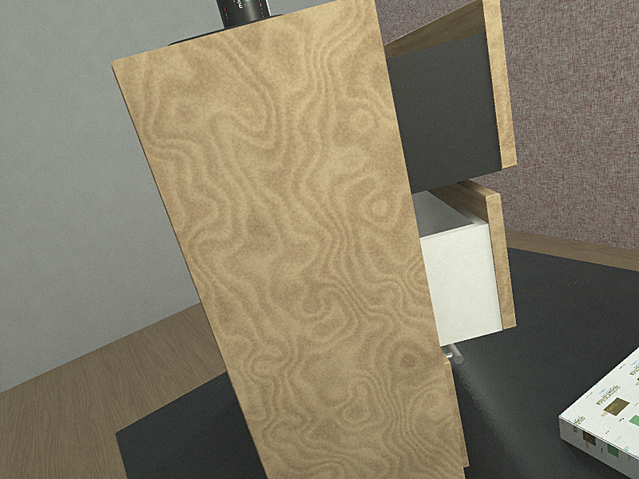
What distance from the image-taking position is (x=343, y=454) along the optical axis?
40.1cm

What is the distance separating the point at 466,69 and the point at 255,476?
485 mm

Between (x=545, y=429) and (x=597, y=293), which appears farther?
(x=597, y=293)

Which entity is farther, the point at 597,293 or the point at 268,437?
the point at 597,293

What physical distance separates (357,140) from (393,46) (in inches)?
12.85

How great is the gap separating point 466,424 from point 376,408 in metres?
0.190

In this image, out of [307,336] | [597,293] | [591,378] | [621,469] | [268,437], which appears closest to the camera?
[307,336]

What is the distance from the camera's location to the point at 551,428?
484mm

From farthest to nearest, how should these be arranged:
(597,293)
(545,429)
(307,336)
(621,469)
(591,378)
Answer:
1. (597,293)
2. (591,378)
3. (545,429)
4. (621,469)
5. (307,336)

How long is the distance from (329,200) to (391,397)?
0.604ft

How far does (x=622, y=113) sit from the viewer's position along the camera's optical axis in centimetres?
239.9

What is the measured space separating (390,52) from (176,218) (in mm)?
416

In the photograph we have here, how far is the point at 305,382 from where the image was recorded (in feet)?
1.229

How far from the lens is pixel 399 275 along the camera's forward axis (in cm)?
35.1

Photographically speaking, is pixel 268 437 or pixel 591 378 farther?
pixel 591 378

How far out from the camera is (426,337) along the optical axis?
0.370 m

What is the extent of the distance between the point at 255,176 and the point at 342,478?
0.288 m

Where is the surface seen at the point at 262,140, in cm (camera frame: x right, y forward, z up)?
(-4.0, 31.1, 6.9)

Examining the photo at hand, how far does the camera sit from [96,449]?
213.9cm

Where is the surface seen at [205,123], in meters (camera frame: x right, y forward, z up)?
(-0.078, 0.305, 0.079)

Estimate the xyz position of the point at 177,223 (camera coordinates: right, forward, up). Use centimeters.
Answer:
(-10.3, 32.5, 1.1)

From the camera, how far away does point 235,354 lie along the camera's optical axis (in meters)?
0.362

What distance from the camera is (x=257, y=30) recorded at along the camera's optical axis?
0.289 metres
